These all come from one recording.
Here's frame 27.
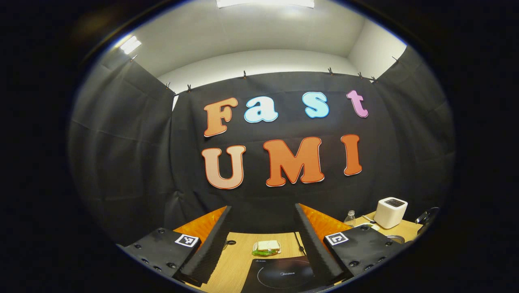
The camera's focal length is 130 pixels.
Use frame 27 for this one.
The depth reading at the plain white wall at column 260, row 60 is one thousand six hundred thirty-nine millimetres.
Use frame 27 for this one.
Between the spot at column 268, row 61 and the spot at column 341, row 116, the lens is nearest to the spot at column 341, row 116.
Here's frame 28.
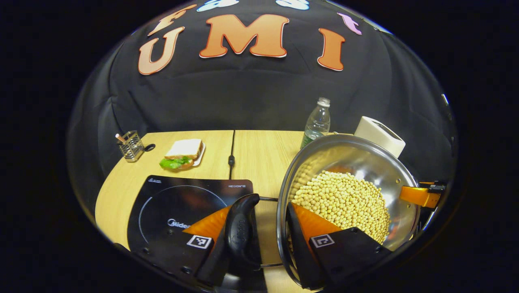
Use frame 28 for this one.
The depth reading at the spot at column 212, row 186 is two hundred forty-one millimetres.
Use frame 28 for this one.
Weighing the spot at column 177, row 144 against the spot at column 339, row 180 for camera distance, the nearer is the spot at column 339, row 180.
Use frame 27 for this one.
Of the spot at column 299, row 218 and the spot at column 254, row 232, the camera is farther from the spot at column 254, row 232.
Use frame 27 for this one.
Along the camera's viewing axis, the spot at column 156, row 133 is seven hundred eight millimetres out.
